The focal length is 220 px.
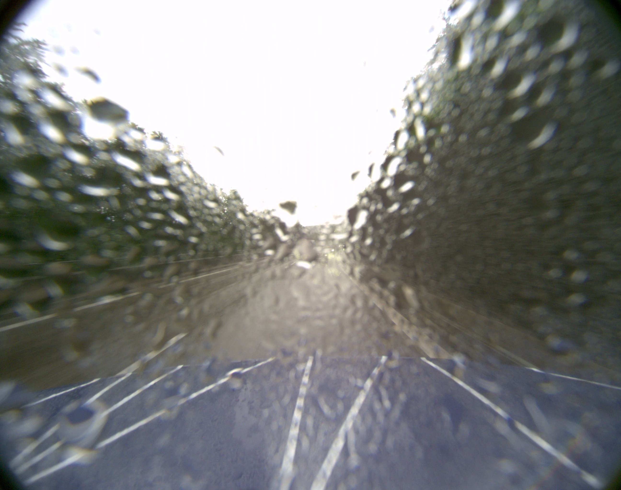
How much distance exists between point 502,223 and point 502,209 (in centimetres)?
26

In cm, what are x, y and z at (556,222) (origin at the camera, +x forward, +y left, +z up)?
(308, -347, 35)

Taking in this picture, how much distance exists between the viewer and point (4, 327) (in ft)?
16.4

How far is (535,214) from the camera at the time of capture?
135 inches

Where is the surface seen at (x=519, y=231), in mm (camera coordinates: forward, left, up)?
(3669, -3493, 278)

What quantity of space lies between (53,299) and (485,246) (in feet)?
38.2

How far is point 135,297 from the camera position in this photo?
7840mm

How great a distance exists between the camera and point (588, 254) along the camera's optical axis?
2686mm

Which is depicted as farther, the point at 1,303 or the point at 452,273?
the point at 1,303

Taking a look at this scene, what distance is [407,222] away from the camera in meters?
8.70

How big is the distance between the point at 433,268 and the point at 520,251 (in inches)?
102

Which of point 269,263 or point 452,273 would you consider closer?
point 452,273

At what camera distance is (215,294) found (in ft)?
26.1

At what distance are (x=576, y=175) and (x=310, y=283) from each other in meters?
7.67

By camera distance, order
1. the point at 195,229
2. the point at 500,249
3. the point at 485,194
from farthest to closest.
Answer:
the point at 195,229 → the point at 485,194 → the point at 500,249

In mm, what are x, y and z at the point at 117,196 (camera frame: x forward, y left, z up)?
(24041, 21420, 5637)

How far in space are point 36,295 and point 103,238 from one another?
312 inches

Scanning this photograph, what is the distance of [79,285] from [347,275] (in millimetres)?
10730

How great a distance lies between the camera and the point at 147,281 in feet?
33.8

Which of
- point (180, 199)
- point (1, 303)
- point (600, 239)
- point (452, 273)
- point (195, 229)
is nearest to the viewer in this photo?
point (600, 239)

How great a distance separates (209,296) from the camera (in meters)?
7.76

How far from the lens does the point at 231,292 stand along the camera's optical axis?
27.3 feet

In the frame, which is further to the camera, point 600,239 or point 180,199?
point 180,199
